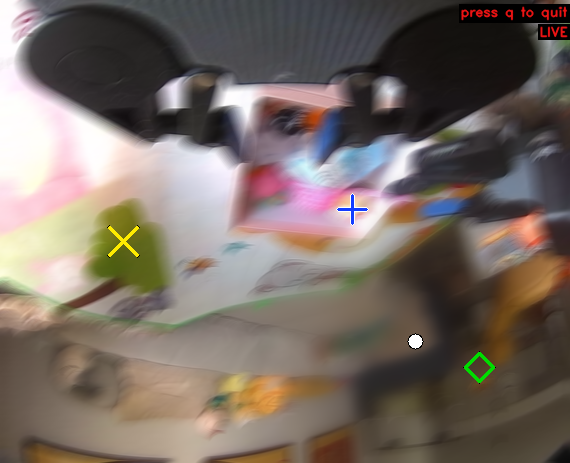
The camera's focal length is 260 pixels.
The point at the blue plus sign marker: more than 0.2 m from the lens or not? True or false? True.
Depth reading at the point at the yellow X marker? 0.377 m.
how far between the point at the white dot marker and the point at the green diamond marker 2.828 m.
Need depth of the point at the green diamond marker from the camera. 2.955 m.
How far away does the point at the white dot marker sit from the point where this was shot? 1.794 m.
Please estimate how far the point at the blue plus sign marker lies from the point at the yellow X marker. 0.357 m.
